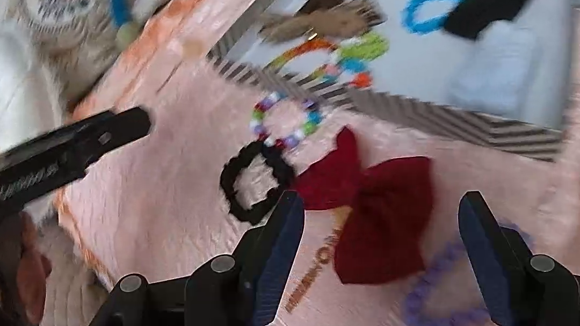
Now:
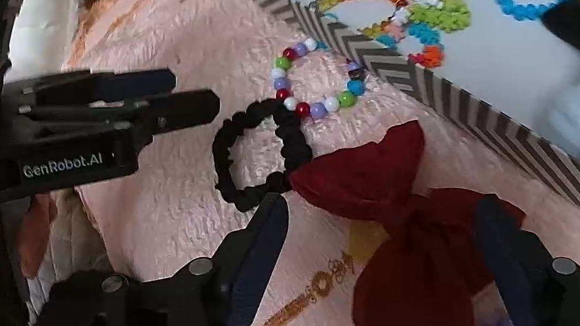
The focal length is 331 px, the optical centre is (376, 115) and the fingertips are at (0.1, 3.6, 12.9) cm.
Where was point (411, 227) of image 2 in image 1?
[363, 198]
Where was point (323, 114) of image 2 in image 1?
[295, 142]
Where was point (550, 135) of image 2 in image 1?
[455, 104]
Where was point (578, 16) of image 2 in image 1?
[468, 15]
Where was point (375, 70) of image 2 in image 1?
[325, 101]
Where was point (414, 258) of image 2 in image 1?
[370, 219]
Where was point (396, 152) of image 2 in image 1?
[343, 150]
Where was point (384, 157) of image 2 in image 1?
[336, 155]
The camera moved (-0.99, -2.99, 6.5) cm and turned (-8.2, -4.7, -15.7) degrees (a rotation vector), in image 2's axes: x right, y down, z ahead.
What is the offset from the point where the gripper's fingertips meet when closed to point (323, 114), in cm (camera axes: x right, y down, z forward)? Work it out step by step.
Match in image 1: (295, 142)
Lens distortion: small
With the camera's turn undone = (295, 142) rotated by (8.2, 4.7, 15.7) degrees = (325, 76)
Disparity in y = 76 - 114 = -38 px
Pixels from centre = 76 - 115 = -39 px
Depth = (focal length * move down - pixels from centre * move ahead) / disparity = (331 * (-2.99) - (-39) * 6.5) / (-38) = (-989.69 - (-253.5)) / (-38) = -736.19 / (-38) = 19.4 cm
Right of the camera = (x - centre x) * depth / focal length = (323 - 376) * 19.4 / 331 = -3.1 cm
Down from the camera = (y - centre y) * depth / focal length = (114 - 115) * 19.4 / 331 = -0.1 cm
Offset = (right, down, depth) - fingertips = (-3.1, -0.1, 19.4) - (0.1, 3.6, 12.9) = (-3.2, -3.7, 6.5) cm
Between the fingers? no
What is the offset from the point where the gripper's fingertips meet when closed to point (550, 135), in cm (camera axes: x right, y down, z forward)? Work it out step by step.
Match in image 1: (455, 104)
Lens distortion: too large to triangulate
Depth ~ 14.2 cm
Right of the camera ~ 8.3 cm
Down from the camera ~ 1.0 cm
Offset = (right, down, depth) - fingertips = (8.3, 1.0, 14.2) - (0.1, 3.6, 12.9) = (8.2, -2.6, 1.3) cm
Between the fingers? no
